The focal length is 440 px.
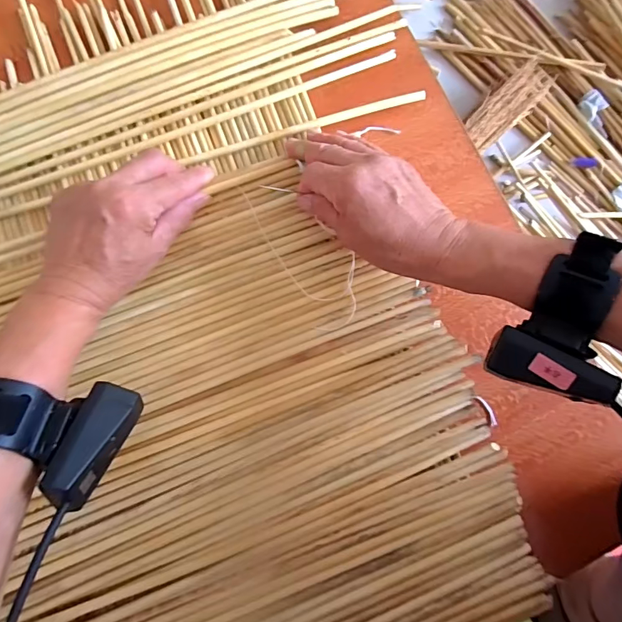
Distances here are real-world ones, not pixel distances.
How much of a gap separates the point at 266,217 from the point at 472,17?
1.803 feet

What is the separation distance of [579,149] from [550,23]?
0.680ft

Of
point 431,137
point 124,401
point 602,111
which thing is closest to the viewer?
point 124,401

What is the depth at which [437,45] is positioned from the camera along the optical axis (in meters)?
0.63

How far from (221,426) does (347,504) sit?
117 millimetres

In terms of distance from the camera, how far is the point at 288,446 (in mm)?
368

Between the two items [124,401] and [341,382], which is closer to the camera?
[124,401]

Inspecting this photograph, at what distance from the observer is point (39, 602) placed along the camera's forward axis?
350 millimetres

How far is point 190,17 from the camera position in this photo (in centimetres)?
38.3

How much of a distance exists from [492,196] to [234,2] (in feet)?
1.01

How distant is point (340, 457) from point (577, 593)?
349 millimetres

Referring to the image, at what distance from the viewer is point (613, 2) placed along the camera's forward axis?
0.60 metres

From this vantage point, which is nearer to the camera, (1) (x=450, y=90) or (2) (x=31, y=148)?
(2) (x=31, y=148)

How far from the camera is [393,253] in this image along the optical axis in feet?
0.97

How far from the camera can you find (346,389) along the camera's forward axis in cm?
36.4

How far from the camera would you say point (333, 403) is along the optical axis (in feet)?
1.20

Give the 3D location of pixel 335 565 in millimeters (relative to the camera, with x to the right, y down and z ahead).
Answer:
(19, 191, 360)

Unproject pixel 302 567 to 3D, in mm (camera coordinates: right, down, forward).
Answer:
(-6, 194, 363)

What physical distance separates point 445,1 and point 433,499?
0.70m

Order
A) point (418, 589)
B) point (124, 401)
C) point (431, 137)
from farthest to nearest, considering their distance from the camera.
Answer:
point (431, 137)
point (418, 589)
point (124, 401)

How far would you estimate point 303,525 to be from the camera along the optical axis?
0.36m

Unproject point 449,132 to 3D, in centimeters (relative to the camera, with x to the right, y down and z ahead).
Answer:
(13.1, -16.9, 39.1)

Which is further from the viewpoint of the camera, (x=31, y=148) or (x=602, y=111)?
(x=602, y=111)
